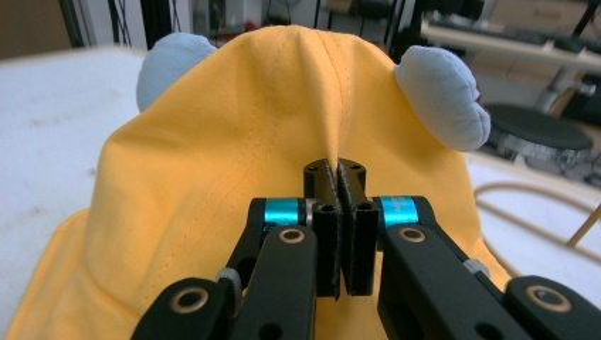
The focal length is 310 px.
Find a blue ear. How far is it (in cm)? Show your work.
Position in the image: (434, 77)
Edge pixels: (416, 114), (473, 81)
Size in pixels = √((473 - 416)² + (114 - 81)²) = 66 px
Physical size ≈ 2.9 cm
Distance = focal length × physical size / size in pixels = 310 × 2.9 / 66 = 13.6 cm
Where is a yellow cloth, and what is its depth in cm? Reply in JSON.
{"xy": [291, 101], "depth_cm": 14.3}
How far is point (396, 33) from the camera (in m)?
2.498
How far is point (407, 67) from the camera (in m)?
0.147
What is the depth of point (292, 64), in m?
0.138
